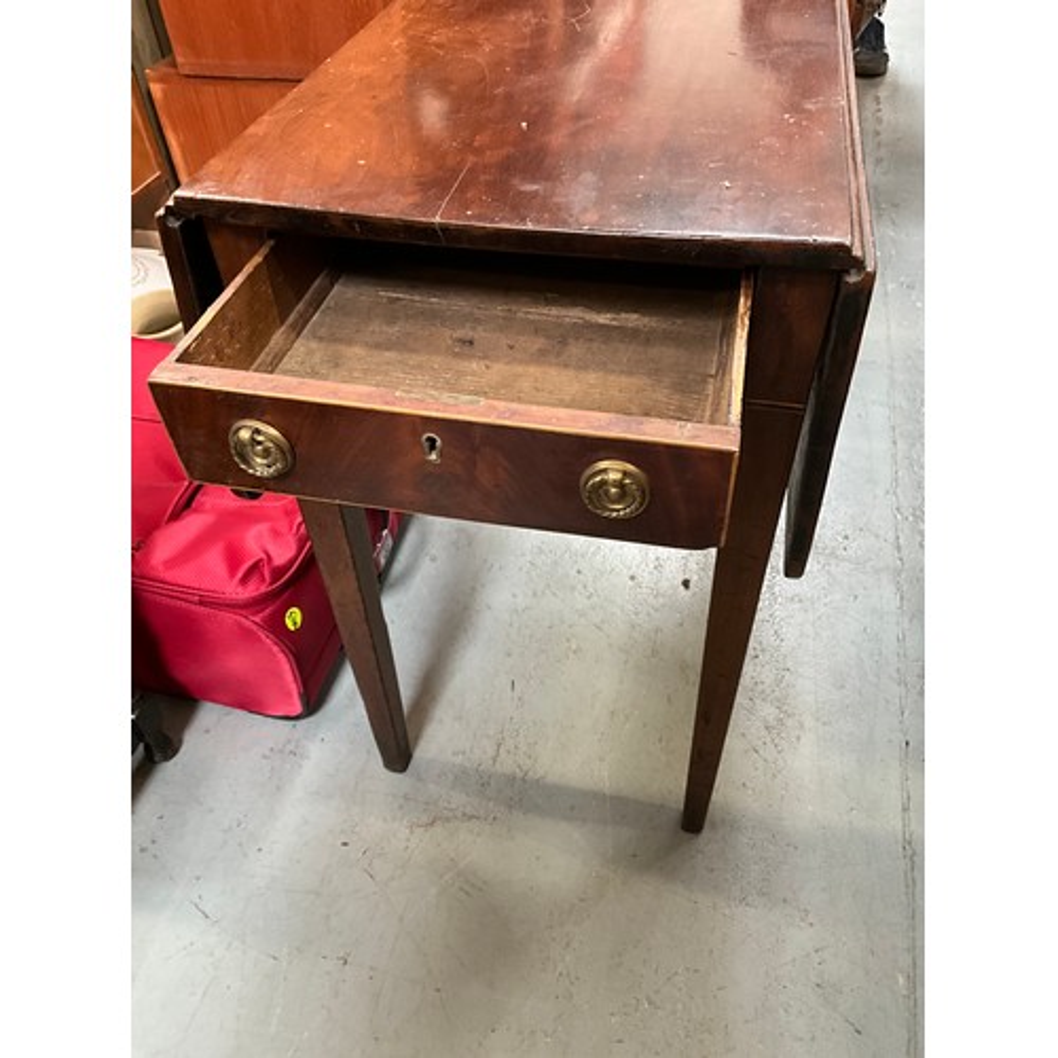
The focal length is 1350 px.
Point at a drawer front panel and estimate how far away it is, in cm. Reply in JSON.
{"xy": [460, 466], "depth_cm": 99.2}
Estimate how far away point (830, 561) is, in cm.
185.0
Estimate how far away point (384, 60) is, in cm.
129.1
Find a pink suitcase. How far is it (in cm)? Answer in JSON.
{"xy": [225, 585], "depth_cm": 153.1}
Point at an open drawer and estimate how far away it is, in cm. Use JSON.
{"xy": [472, 386], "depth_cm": 111.9}
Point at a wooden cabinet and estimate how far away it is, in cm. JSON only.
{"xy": [206, 111], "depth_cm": 203.4}
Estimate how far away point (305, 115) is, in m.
1.201
